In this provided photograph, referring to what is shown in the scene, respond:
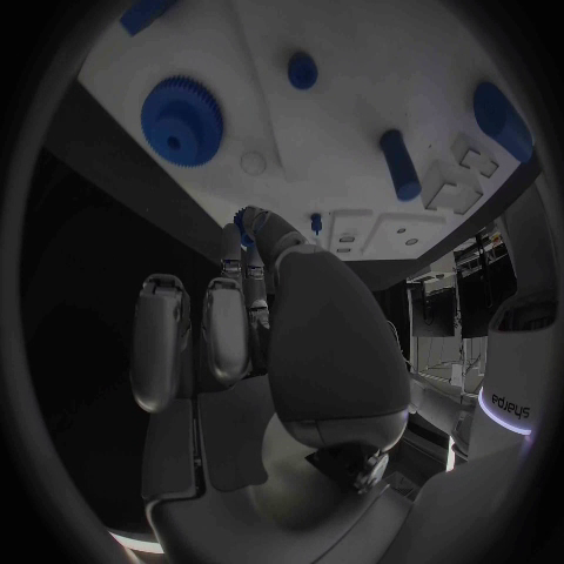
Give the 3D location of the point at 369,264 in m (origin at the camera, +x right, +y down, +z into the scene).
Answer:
(0.224, -0.034, 0.349)

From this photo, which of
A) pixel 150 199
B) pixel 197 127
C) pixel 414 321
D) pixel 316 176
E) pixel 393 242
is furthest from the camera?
pixel 414 321

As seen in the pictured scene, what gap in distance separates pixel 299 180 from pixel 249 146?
0.162 ft

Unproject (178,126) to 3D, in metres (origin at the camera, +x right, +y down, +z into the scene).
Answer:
(-0.063, -0.078, 0.067)

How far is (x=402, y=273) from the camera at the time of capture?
1.281 ft

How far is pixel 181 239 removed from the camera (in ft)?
0.832

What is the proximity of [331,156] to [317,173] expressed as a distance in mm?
21

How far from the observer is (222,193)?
0.516 ft

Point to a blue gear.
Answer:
(182,118)

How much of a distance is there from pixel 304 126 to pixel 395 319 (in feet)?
5.065

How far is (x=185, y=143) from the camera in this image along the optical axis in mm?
79

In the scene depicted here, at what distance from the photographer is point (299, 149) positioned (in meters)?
0.101

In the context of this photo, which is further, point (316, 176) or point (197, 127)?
point (316, 176)

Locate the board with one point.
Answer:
(353,71)

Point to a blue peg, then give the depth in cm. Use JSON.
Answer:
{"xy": [398, 165], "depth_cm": 6.8}

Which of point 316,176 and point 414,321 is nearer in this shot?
point 316,176

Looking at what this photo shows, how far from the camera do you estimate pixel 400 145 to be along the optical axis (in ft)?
0.225

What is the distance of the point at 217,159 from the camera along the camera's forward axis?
117 millimetres

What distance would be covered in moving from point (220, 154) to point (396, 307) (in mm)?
1595

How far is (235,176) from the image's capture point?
137 mm
